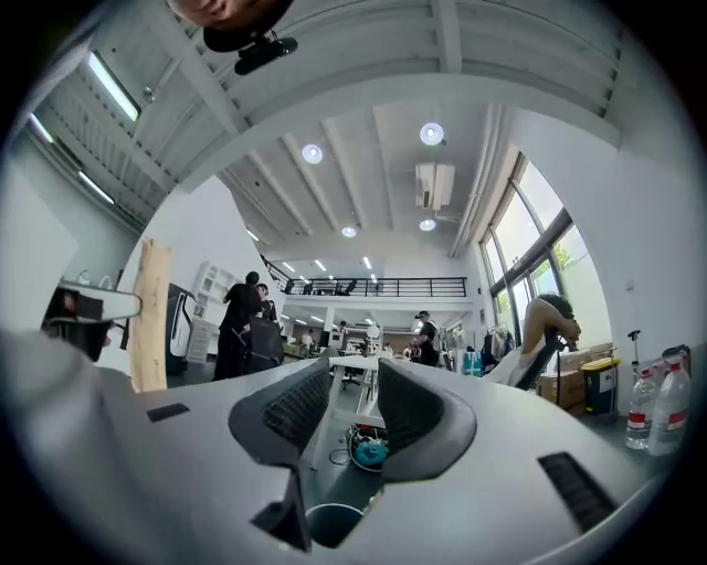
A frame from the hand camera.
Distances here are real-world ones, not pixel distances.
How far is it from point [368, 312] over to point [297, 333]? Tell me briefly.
About 3.20 meters, straight-line.

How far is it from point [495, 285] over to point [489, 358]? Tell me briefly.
About 1.96 meters, straight-line.

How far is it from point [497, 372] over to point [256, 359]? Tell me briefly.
About 1.73 meters, straight-line.

